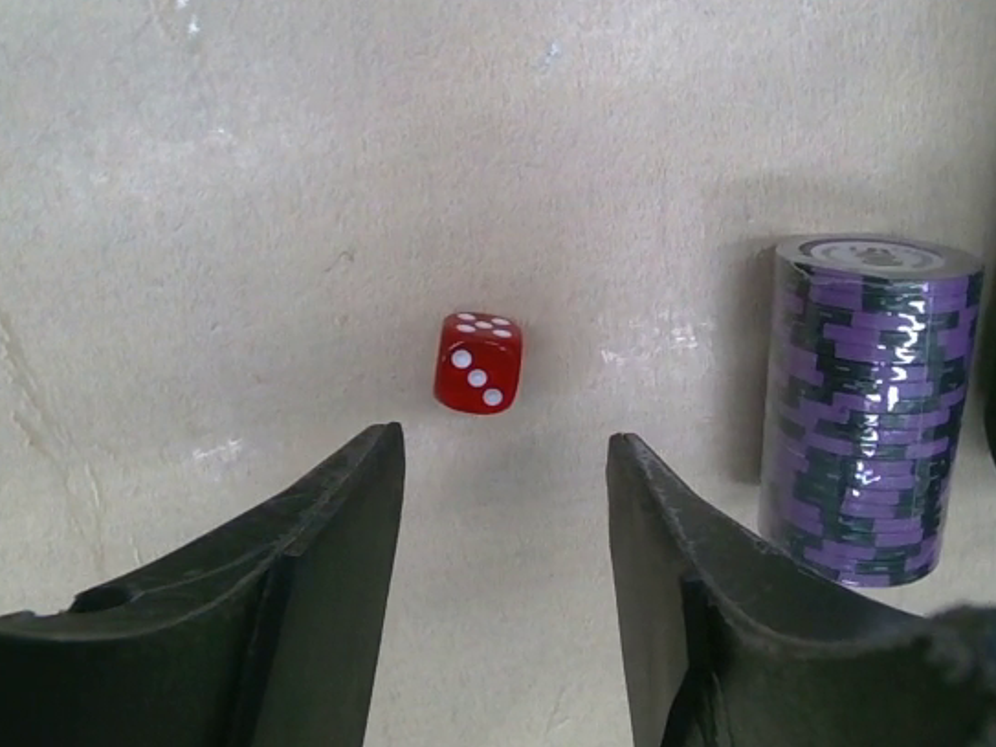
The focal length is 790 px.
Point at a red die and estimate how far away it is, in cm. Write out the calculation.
Location: (477, 347)
Endpoints: (473, 413), (484, 315)
Apparent size = √((484 − 473)² + (413 − 315)²) = 99 px
True size ≈ 2.1 cm
Depth = focal length × true size / apparent size = 790 × 2.1 / 99 = 16.8 cm
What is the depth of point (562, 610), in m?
0.21
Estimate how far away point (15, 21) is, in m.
0.15
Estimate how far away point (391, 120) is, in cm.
16.5
